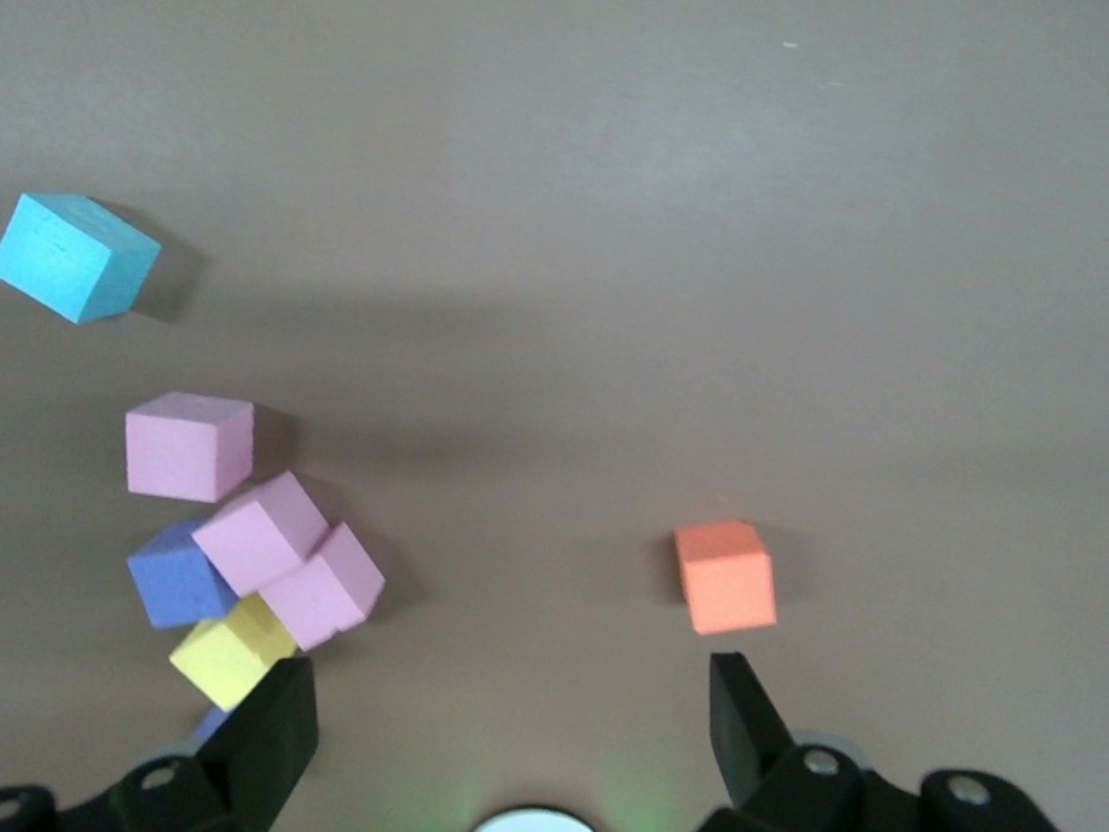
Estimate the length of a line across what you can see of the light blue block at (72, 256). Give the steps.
Physical size: about 7.9 cm
Opposite edges: (44, 304), (102, 208)
Apparent size = sqrt((102 - 44)^2 + (304 - 208)^2) = 112 px
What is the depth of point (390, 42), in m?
0.445
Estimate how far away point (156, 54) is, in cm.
45.1
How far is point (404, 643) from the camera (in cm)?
58.7
